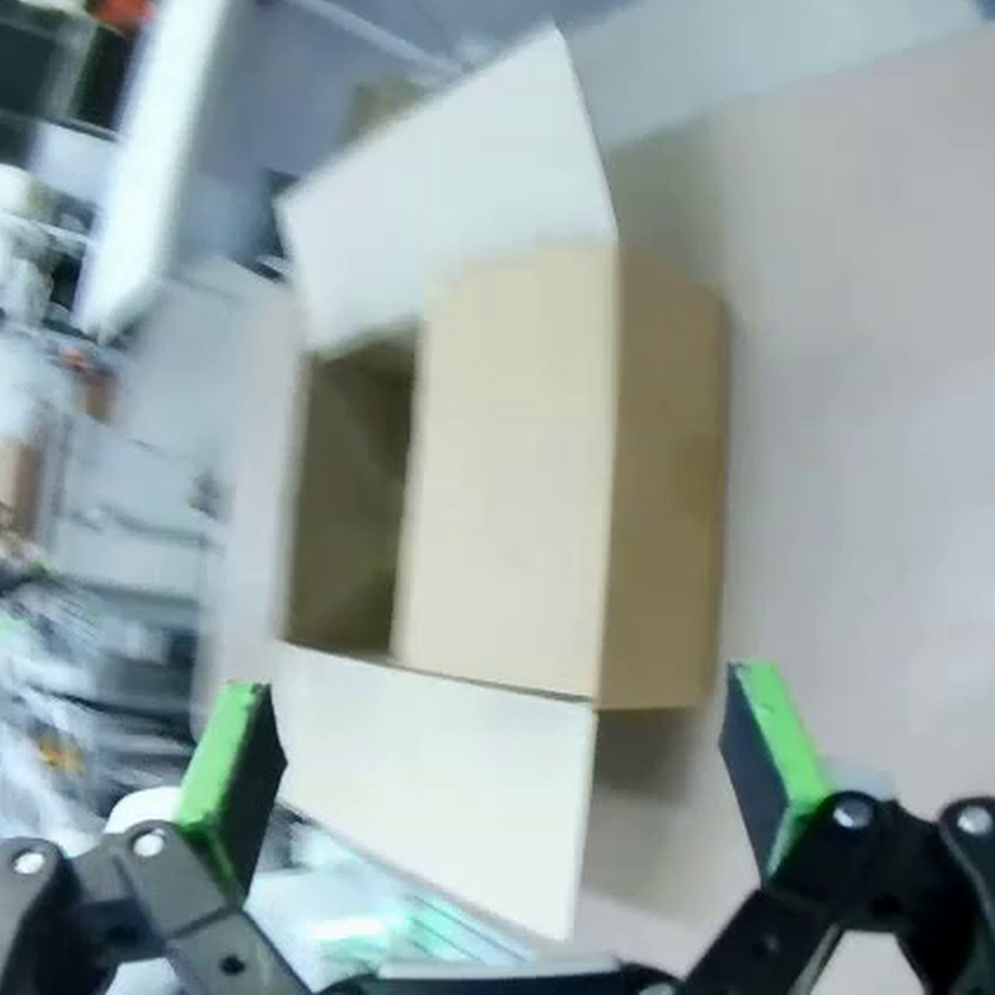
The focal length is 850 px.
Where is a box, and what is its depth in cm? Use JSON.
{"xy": [567, 462], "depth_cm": 43.6}
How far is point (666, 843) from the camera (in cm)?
46.8
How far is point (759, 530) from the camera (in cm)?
46.4
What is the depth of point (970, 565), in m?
0.36
